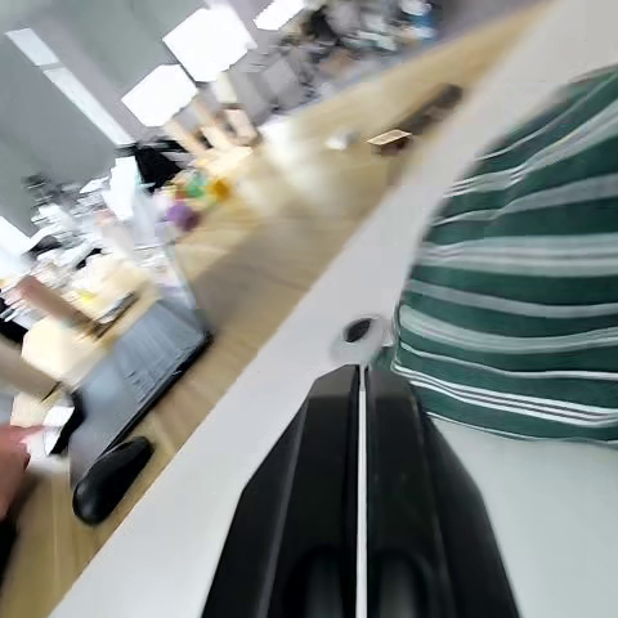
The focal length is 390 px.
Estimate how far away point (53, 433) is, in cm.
58.5
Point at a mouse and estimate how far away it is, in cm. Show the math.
Location: (110, 478)
Edge pixels: (94, 463), (127, 490)
Apparent size = √((127 − 94)² + (490 − 463)²) = 43 px
True size ≈ 4.8 cm
Distance from the camera = focal length × true size ÷ apparent size = 390 × 4.8 ÷ 43 = 43.5 cm
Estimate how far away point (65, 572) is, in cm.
38.2
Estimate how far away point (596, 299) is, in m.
0.128
